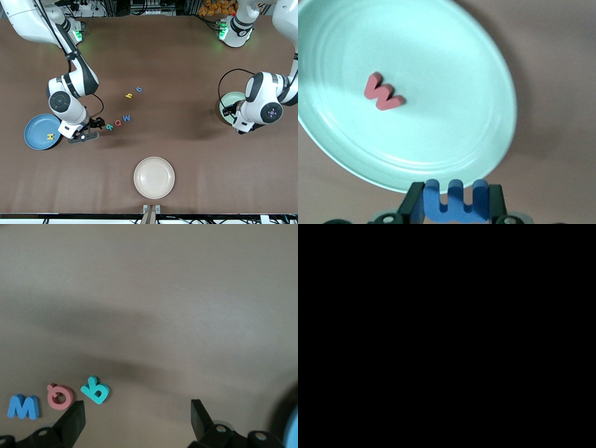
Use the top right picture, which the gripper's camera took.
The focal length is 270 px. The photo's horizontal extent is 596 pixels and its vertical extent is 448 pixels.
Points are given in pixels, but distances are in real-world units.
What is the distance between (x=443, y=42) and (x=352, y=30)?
0.253ft

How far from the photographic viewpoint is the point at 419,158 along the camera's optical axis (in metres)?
0.278

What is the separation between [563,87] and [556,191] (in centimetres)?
11.6

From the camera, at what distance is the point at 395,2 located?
20.7 cm

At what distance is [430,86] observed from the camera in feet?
0.775

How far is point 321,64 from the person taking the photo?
0.245m

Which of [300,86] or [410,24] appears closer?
[410,24]

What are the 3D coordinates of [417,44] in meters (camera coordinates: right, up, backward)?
(-0.023, 0.054, -0.219)

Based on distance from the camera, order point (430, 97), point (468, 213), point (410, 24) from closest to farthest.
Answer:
point (468, 213) → point (410, 24) → point (430, 97)

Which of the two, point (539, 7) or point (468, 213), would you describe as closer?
point (468, 213)

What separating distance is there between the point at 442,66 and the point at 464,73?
0.064ft

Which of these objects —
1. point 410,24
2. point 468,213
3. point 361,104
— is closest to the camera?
point 468,213

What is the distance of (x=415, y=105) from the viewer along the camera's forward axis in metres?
0.250

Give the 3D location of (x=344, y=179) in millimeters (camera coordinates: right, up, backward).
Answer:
(-121, -79, -339)

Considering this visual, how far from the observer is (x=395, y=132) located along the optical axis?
271 mm

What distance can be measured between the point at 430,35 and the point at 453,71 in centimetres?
3.3

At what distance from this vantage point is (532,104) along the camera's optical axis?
22.6 cm

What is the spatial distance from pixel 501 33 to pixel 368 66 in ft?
0.385

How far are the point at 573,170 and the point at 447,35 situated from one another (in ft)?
0.560

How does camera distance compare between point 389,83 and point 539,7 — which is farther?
point 389,83

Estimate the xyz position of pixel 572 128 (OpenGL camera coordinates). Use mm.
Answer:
(108, -14, -228)

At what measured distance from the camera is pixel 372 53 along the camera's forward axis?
0.234 metres

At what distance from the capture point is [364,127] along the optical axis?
0.902 feet
